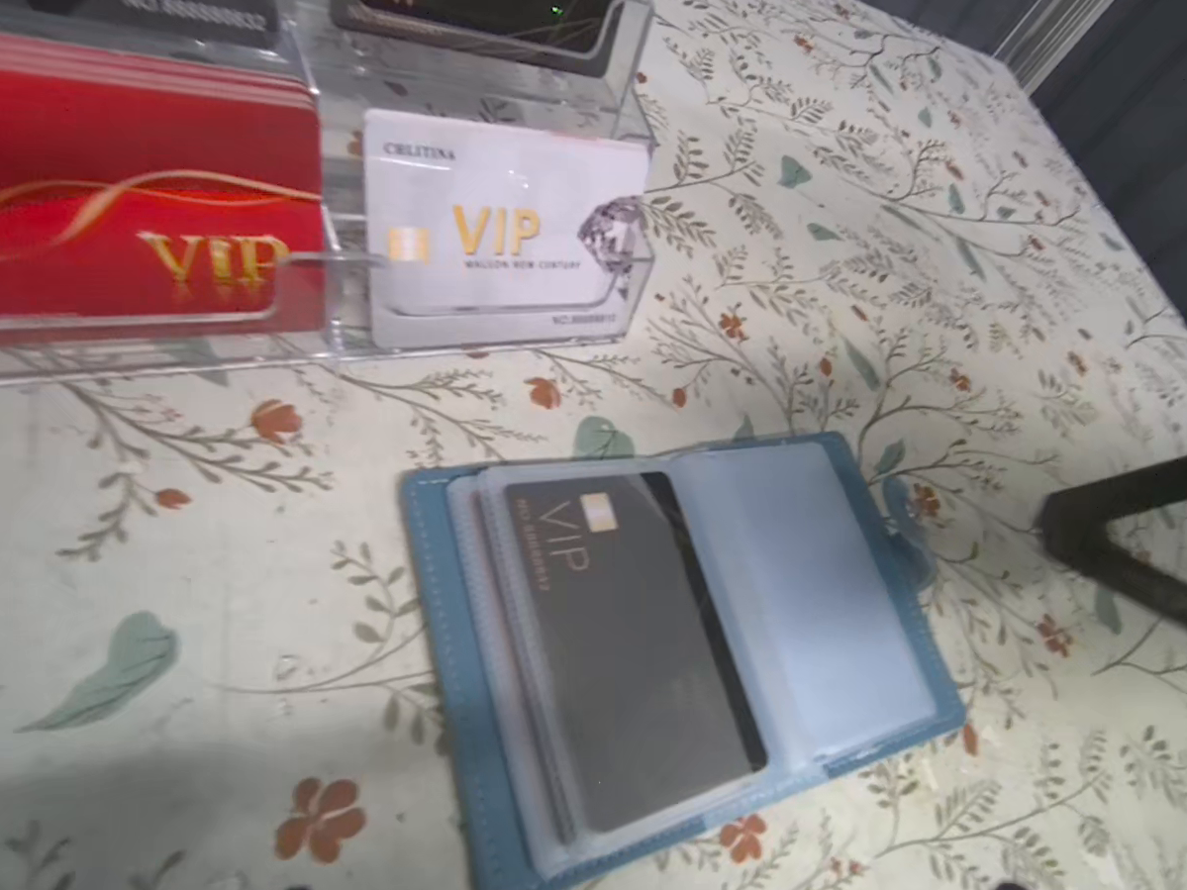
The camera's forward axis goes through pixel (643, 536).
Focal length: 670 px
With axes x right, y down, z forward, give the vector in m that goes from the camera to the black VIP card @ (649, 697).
(0.001, 0.037, 0.172)

